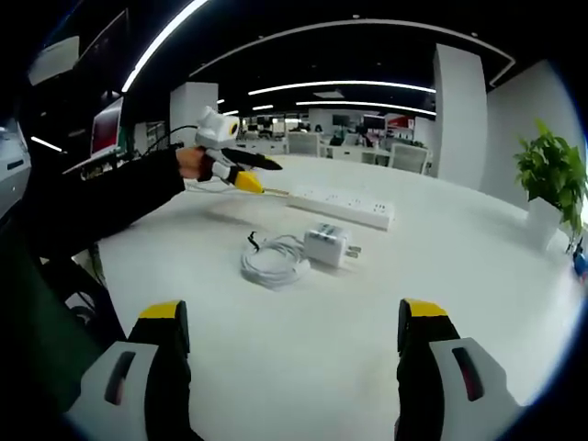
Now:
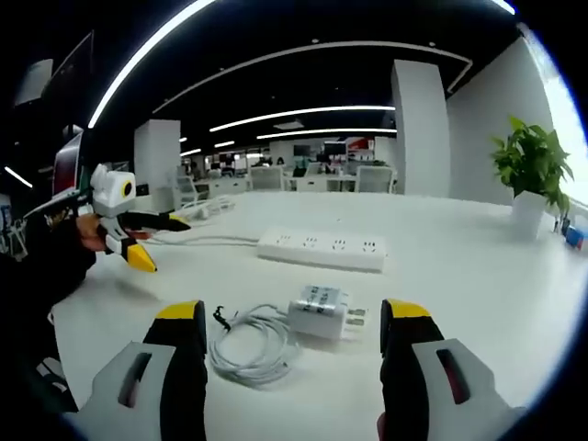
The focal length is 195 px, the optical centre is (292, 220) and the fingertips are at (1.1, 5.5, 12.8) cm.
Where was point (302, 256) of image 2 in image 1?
[324, 209]
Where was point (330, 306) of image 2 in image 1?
[333, 237]
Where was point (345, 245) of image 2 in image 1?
[360, 204]
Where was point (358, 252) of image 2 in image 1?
[369, 211]
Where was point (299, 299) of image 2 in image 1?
[312, 229]
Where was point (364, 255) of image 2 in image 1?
[373, 214]
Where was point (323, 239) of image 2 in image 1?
[343, 197]
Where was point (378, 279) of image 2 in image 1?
[383, 236]
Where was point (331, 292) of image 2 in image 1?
[337, 229]
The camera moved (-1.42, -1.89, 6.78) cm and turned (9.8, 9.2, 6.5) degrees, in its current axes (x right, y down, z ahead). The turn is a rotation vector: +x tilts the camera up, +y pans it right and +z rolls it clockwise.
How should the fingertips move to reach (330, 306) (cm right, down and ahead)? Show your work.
Match in image 1: (333, 237)
Lens distortion: too large to triangulate
Depth by eye ≈ 14.3 cm
Right of the camera ≈ 3.0 cm
Down from the camera ≈ 6.9 cm
Offset = (right, down, depth) − fingertips = (3.0, 6.9, 14.3) − (1.1, 5.5, 12.8) = (1.9, 1.4, 1.5) cm
Would closing now pinch that exact spot? no
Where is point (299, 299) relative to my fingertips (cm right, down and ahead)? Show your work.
Match in image 1: (312, 229)
Lens distortion: too large to triangulate
Depth by eye ≈ 15.7 cm
Right of the camera ≈ 0.6 cm
Down from the camera ≈ 6.8 cm
Offset = (right, down, depth) − fingertips = (0.6, 6.8, 15.7) − (1.1, 5.5, 12.8) = (-0.5, 1.3, 2.9) cm
Would closing now pinch that exact spot? no
